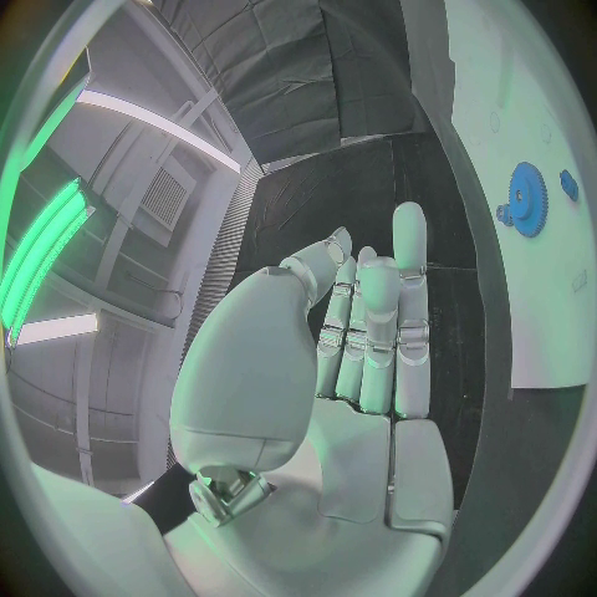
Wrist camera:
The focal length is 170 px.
Q1. From this vantage point, how far off is the point at (297,231)?
A1. approx. 0.987 m

Q2. how far past the point at (238,195) is the point at (236,141), depth-wise
A2. approx. 0.637 m

Q3. Please determine whether the point at (179,246) is closer to the camera than the point at (428,235). Reply YES or NO.
A3. NO

Q4. If you stretched a string from the point at (362,177) straight to the point at (428,235), how long would it be?
A4. approx. 0.490 m

Q5. Of the point at (362,177) and the point at (310,179), which is a longer way from the camera?
A5. the point at (310,179)

Q6. Let me check the distance from the point at (297,231) to the point at (238,195).
A6. approx. 1.016 m

